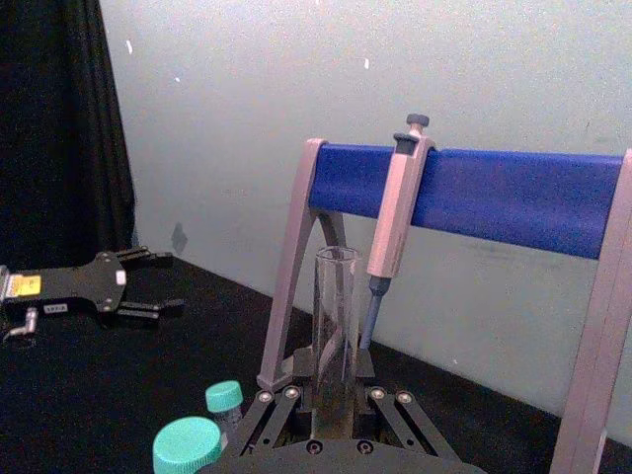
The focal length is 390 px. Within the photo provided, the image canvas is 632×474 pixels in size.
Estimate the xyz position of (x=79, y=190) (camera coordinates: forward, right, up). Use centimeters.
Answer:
(92.2, -56.0, 11.3)

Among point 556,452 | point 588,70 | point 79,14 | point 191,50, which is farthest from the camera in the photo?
point 79,14

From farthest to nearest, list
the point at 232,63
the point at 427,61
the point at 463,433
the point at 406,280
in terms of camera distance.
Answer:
the point at 232,63 > the point at 406,280 > the point at 427,61 > the point at 463,433

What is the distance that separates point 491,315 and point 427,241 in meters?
0.11

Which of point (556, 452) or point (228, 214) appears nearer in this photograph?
point (556, 452)

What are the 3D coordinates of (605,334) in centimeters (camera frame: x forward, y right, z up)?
(23.7, 18.0, -6.0)

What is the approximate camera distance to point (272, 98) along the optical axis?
58.6cm

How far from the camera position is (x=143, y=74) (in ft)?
2.66

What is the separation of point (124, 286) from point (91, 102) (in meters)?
0.68

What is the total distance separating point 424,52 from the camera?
0.42m

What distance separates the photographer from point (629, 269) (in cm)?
23.0

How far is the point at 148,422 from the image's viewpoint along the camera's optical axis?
0.38 metres

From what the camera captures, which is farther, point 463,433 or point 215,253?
point 215,253

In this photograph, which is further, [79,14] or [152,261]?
[79,14]

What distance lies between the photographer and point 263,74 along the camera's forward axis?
0.59 m

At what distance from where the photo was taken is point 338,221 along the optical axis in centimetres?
45.2

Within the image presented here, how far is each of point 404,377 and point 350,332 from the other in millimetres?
353

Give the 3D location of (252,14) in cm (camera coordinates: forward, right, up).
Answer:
(57.8, -9.2, 33.4)

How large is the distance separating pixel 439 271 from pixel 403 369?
0.13 meters

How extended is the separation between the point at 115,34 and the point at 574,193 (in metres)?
0.96

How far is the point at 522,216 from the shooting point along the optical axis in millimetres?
275

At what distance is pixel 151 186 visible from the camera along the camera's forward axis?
891 mm

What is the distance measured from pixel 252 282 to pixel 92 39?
0.66 m
